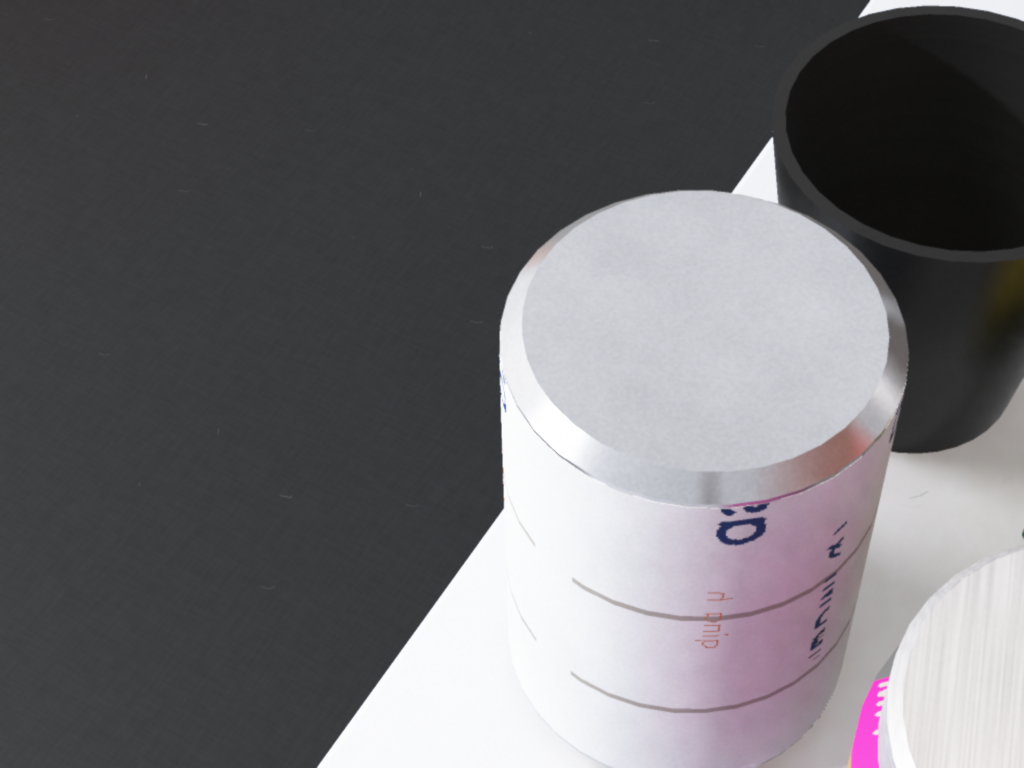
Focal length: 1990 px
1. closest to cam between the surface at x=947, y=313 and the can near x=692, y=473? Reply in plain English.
Of the surface at x=947, y=313 and the can near x=692, y=473, the one in front from the camera's view is the can near x=692, y=473.
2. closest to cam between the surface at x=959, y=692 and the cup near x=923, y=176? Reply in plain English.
Of the surface at x=959, y=692 and the cup near x=923, y=176, the one in front from the camera's view is the surface at x=959, y=692.
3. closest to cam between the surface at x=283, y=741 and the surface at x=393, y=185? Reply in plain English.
Of the surface at x=283, y=741 and the surface at x=393, y=185, the one in front from the camera's view is the surface at x=283, y=741.
